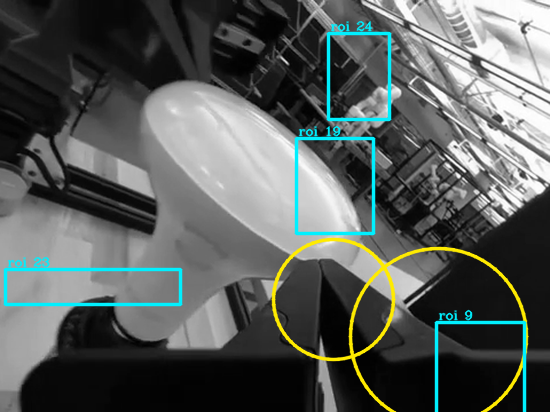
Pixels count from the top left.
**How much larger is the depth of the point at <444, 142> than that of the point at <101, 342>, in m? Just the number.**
4.8

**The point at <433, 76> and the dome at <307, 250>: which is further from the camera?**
point at <433, 76>

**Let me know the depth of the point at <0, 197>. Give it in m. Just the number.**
0.4

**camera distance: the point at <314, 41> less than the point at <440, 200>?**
yes

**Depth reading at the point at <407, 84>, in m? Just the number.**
4.9

